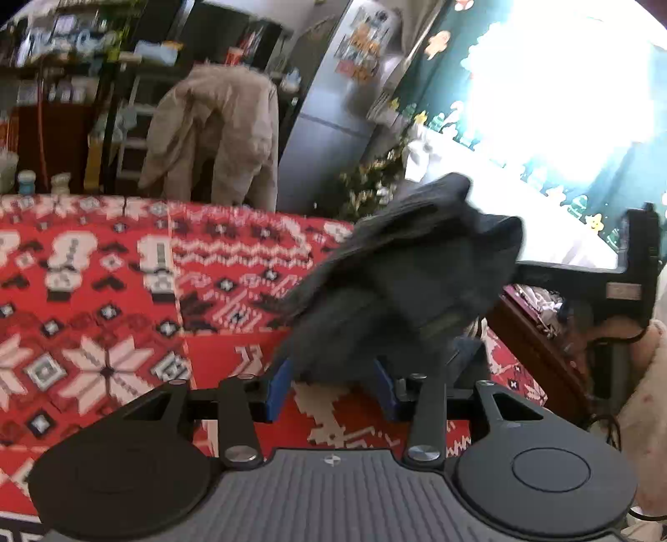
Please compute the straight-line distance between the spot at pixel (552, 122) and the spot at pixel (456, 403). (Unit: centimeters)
About 126.3 cm.
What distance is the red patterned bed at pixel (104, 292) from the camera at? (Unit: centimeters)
27.7 cm or so.
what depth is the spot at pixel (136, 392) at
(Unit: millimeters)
I'd say 215 mm.
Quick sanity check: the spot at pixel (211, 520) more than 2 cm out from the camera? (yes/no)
Yes.
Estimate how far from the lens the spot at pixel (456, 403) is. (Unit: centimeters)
Estimated at 9.4 cm.
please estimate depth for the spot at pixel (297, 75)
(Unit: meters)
I'd say 1.395 m.
